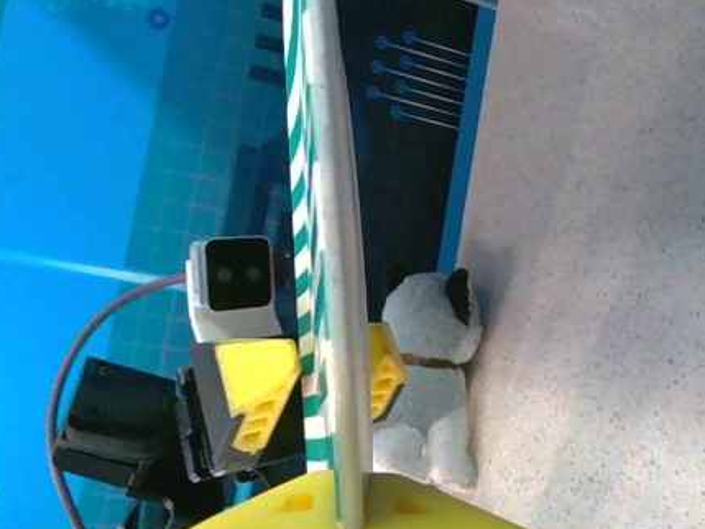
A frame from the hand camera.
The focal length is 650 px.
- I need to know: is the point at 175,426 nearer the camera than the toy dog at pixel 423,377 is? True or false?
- true
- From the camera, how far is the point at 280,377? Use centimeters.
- 28.2 centimeters
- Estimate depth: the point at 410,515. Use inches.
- 3.0 inches
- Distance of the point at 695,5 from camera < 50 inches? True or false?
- true
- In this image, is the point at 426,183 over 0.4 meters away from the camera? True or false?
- true
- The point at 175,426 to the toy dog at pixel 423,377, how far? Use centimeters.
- 35.8 centimeters
